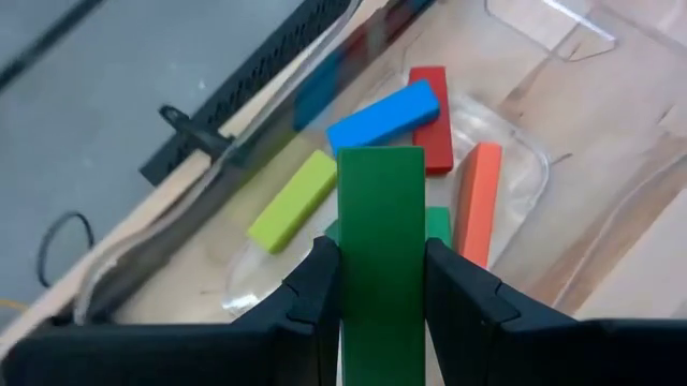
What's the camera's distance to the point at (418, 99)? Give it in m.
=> 0.230
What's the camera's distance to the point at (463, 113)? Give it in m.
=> 0.256
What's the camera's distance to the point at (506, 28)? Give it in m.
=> 0.268
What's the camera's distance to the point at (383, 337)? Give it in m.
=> 0.095
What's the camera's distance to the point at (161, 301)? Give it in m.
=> 0.245
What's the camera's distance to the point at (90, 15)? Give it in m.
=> 1.055
